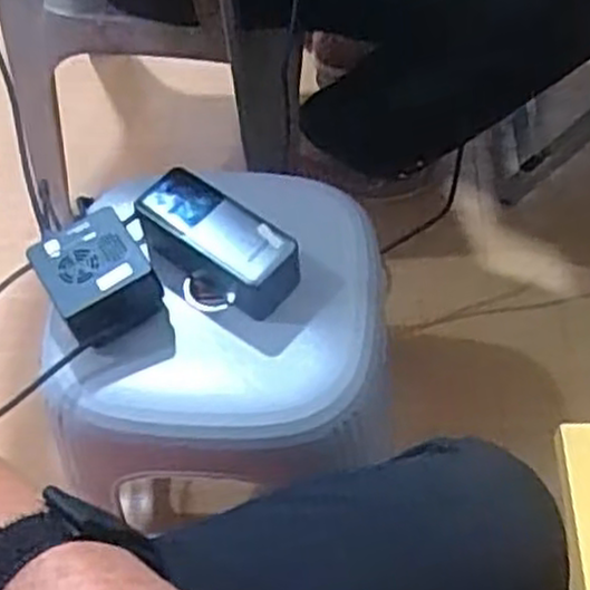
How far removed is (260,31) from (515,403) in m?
0.470

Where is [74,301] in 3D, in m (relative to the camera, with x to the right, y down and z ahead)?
(-0.156, 0.005, 0.594)

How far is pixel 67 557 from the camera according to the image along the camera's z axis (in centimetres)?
21.6

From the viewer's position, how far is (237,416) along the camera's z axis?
59.8cm

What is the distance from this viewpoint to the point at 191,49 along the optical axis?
2.683 feet

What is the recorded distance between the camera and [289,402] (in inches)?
23.94

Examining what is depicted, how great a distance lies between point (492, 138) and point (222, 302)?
606mm

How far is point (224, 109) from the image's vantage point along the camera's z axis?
1260 mm

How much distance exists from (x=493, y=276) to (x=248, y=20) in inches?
16.44

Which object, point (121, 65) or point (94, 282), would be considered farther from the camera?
point (121, 65)

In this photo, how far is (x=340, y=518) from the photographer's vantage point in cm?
37.7

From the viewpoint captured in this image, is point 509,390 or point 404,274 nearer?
point 509,390

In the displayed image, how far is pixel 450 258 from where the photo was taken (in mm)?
1039

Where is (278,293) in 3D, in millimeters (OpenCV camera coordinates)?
(-13, -1, 645)

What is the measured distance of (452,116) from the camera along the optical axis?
0.835 m

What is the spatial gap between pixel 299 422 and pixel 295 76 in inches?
17.42

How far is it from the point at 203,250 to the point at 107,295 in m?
0.078

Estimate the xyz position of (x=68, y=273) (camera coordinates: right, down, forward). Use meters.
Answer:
(-0.163, -0.015, 0.607)

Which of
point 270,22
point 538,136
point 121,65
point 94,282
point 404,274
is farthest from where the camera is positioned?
point 121,65

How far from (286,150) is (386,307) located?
0.222 metres

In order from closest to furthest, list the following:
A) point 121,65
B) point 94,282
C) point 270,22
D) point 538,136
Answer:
point 94,282 → point 270,22 → point 538,136 → point 121,65

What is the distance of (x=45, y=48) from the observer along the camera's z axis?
2.866 feet

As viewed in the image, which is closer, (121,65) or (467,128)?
(467,128)
